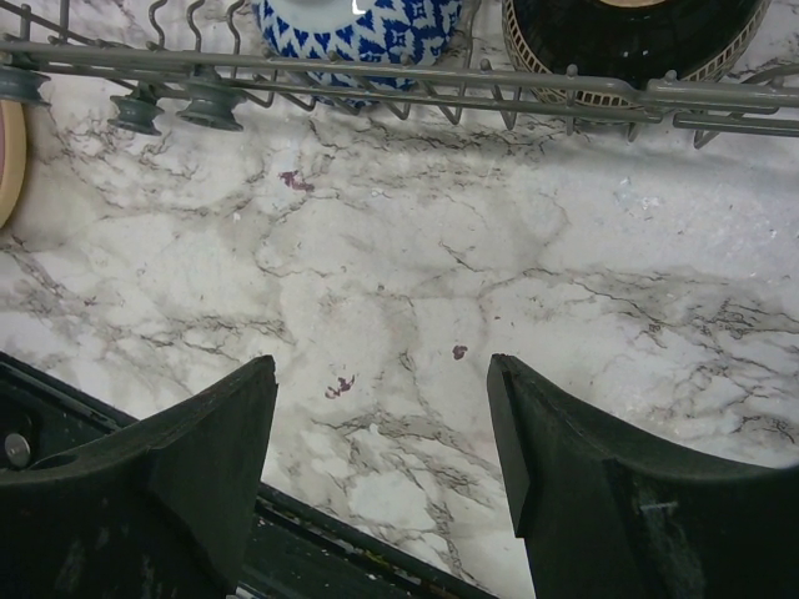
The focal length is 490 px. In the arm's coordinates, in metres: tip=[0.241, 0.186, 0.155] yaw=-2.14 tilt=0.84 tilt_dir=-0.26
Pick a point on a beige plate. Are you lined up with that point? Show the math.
Beige plate: pixel (9, 180)
Going straight down, the gripper lands at: (474, 316)
Error right in the image ≈ -0.352 m
Error up in the image ≈ 0.100 m
Image right, in the arm's axes = (cos(yaw), sin(yaw)) = (cos(-2.14), sin(-2.14)) = (-0.539, -0.842)
Image up, in the arm's axes = (-sin(yaw), cos(yaw)) = (0.842, -0.539)
Move = error right * image right + error up * image up = -0.352 * (-0.539, -0.842) + 0.100 * (0.842, -0.539) = (0.274, 0.242) m
New position = tip + move = (0.241, 0.186) + (0.274, 0.242) = (0.515, 0.428) m
Distance to move = sqrt(0.274^2 + 0.242^2) = 0.366 m
Lined up (within 0.02 m)? 0.366 >= 0.02, so no
